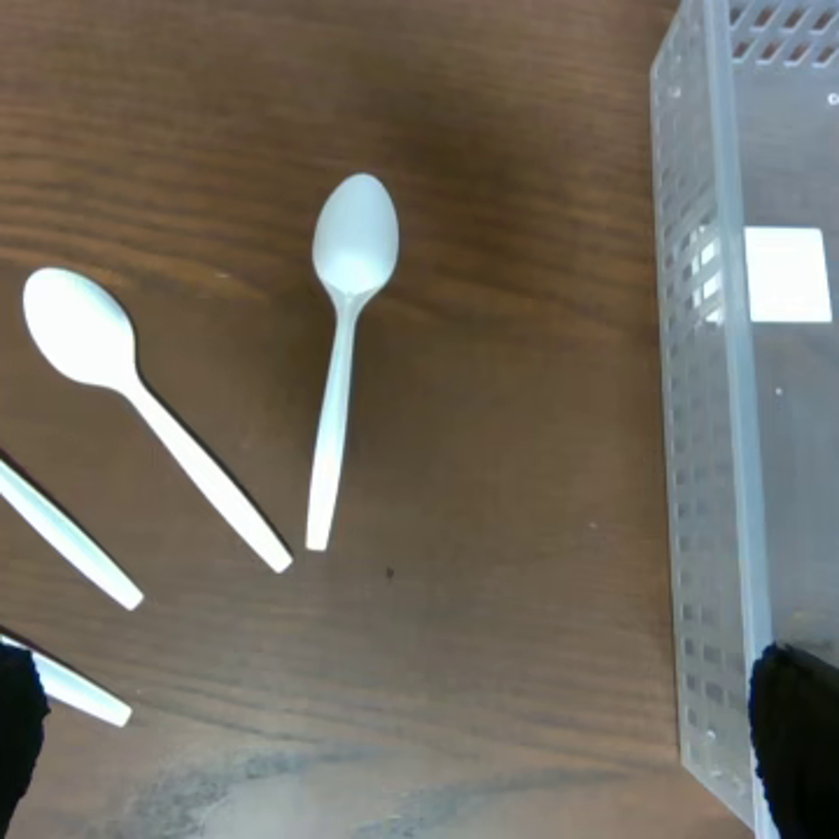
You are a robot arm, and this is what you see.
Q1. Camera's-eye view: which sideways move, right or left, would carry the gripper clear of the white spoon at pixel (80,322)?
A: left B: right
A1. B

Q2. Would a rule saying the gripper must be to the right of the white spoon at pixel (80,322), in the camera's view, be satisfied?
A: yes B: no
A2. A

